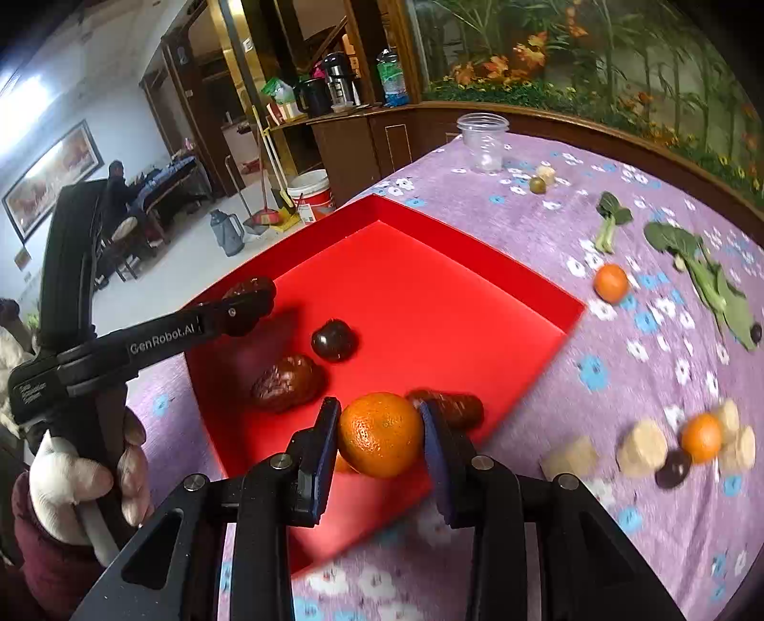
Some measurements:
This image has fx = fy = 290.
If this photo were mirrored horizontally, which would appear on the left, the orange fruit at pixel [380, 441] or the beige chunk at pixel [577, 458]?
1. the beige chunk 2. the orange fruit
1
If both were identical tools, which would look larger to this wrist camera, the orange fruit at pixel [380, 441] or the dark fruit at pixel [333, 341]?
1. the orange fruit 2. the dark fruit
1
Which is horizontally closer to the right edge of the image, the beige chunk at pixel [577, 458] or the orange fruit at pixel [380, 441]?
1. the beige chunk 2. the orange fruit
1
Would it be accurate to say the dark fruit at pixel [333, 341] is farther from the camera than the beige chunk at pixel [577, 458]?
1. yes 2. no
1
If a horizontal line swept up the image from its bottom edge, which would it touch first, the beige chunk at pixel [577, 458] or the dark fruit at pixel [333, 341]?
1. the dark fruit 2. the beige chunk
2
